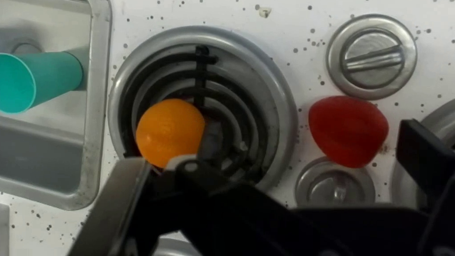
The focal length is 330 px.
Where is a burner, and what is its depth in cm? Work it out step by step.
Position in the image: (198, 64)
Edges: (114, 79), (297, 122)
Size in pixels = sqrt((297 - 114)^2 + (122 - 79)^2) = 188 px
Physical size: about 13.7 cm
Depth = focal length * physical size / size in pixels = 330 * 13.7 / 188 = 24.0 cm
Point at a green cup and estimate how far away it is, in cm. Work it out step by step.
Position in the image: (24, 79)
Edges: (30, 54), (31, 107)
Size in pixels = sqrt((31 - 30)^2 + (107 - 54)^2) = 53 px
Physical size: about 4.4 cm
Depth = focal length * physical size / size in pixels = 330 * 4.4 / 53 = 27.4 cm
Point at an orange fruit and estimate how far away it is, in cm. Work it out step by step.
Position in the image: (170, 128)
Edges: (137, 145), (203, 116)
Size in pixels = sqrt((203 - 137)^2 + (145 - 116)^2) = 72 px
Physical size: about 4.4 cm
Depth = focal length * physical size / size in pixels = 330 * 4.4 / 72 = 20.2 cm
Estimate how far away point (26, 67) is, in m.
0.262
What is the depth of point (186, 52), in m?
0.228
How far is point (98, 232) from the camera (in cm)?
7.8
